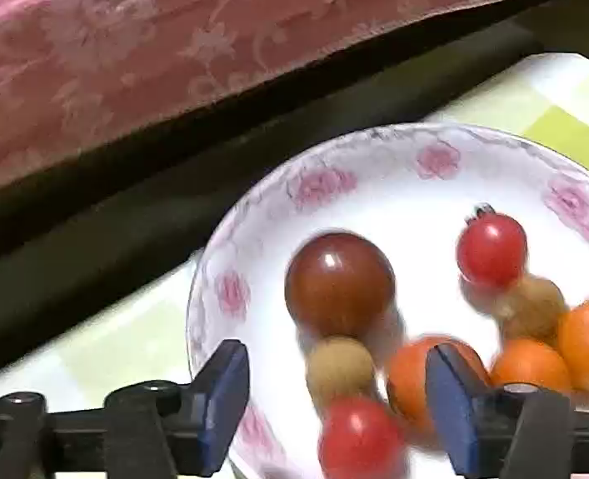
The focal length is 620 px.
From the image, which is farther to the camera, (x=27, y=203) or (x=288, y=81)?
(x=288, y=81)

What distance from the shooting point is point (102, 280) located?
26.2cm

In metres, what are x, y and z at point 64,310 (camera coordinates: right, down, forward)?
(-0.101, 0.032, 0.258)

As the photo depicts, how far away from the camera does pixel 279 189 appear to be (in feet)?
0.863

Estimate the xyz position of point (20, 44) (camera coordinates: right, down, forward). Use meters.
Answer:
(-0.101, -0.070, 0.203)

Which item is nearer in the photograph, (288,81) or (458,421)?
(458,421)

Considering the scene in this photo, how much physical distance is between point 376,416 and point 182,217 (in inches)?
5.02

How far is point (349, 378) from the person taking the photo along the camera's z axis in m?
0.208

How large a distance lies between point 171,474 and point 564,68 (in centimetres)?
33.3

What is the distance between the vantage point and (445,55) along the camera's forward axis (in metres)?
0.304

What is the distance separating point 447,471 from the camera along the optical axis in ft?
0.654

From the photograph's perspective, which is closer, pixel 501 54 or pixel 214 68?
pixel 214 68

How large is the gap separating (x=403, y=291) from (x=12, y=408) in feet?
0.600

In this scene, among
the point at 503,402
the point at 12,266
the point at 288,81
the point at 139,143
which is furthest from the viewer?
the point at 288,81

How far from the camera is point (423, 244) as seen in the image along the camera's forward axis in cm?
26.2

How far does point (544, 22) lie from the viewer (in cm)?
33.4

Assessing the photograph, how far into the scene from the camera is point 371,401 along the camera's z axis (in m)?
0.195

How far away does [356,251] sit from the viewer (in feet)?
0.739

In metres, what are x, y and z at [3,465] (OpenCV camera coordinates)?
(-0.041, 0.032, 0.076)

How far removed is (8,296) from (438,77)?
0.234 m

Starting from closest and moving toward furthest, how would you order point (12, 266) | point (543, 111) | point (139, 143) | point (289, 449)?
point (289, 449), point (12, 266), point (139, 143), point (543, 111)
